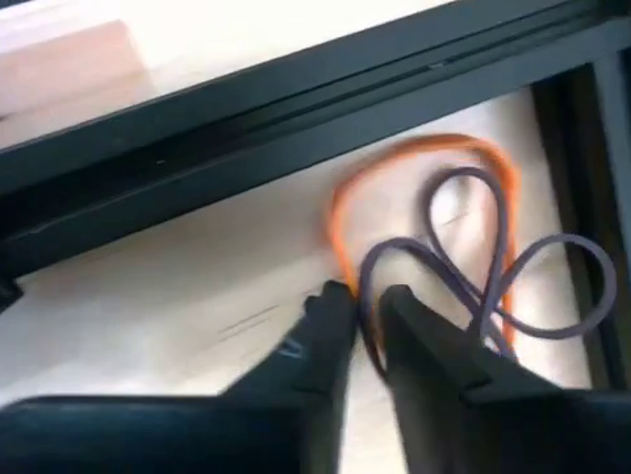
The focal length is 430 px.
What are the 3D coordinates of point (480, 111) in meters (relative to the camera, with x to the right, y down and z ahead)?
(0.032, -0.025, 0.082)

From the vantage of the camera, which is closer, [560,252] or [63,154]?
[63,154]

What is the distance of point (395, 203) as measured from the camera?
8.4 centimetres

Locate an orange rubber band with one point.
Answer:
[425,141]

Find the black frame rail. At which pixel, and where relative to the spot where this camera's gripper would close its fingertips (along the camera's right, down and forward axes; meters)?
[308,120], offset (-0.016, -0.037, -0.040)

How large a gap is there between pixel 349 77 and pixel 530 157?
0.150 ft

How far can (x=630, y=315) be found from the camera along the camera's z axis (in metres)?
0.098

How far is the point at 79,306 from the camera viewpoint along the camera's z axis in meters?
0.076

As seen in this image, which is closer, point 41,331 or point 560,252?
point 41,331

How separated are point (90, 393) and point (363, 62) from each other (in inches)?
3.04

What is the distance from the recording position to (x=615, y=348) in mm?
105

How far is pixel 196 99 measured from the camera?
0.214ft

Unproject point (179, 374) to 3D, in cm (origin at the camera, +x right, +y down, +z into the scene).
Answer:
(-2.7, 2.7, 8.5)

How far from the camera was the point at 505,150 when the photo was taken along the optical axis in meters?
0.087

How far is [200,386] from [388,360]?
0.040 meters

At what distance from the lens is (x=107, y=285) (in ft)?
0.251

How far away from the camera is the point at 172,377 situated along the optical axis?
3.33 inches

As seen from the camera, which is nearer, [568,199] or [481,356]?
[481,356]

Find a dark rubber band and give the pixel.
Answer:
(596,265)

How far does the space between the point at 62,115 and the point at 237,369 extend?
0.056 meters
